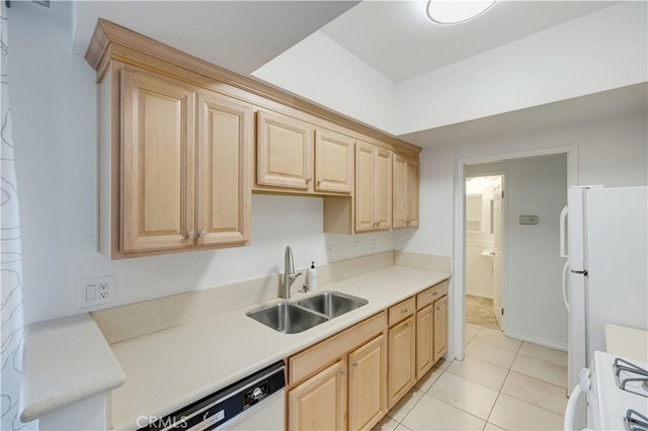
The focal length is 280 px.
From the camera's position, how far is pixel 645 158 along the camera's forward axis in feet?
6.38

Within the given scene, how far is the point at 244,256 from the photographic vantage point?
70.9 inches

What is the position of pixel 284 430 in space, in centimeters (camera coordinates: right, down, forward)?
(-18, 98, 126)

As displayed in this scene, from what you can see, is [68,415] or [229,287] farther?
[229,287]

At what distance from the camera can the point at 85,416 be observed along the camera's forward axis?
730mm

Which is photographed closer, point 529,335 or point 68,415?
point 68,415

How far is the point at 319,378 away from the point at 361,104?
6.18 feet

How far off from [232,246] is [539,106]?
7.00ft

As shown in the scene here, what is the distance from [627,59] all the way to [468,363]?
8.75ft

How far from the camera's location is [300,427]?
4.38ft

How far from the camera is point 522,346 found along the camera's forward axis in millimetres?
3121

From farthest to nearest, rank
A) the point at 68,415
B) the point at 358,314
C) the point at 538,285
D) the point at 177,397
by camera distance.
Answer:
the point at 538,285 → the point at 358,314 → the point at 177,397 → the point at 68,415

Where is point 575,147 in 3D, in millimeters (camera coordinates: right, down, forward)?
(2028, -551, 2221)

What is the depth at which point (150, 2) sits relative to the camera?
939mm

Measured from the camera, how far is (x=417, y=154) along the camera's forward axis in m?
2.99

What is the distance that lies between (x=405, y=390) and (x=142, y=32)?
2688mm

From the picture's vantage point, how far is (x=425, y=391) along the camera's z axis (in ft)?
7.68

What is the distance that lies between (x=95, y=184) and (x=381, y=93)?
2084 millimetres

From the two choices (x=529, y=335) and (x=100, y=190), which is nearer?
(x=100, y=190)

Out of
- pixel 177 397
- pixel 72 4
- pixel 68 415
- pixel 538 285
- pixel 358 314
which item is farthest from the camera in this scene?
pixel 538 285

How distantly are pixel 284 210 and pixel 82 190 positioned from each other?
44.7 inches

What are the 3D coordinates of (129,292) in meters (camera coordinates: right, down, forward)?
(-0.96, 0.38, 1.35)

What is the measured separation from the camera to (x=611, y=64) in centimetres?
159
